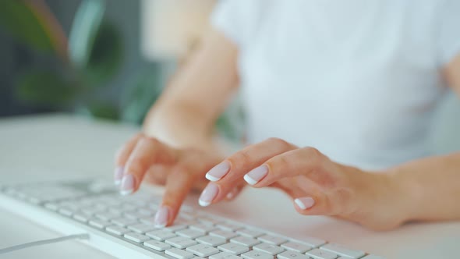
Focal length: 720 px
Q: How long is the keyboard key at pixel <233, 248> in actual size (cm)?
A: 1.6 cm
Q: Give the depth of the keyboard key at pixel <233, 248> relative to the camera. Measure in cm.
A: 37.1 cm
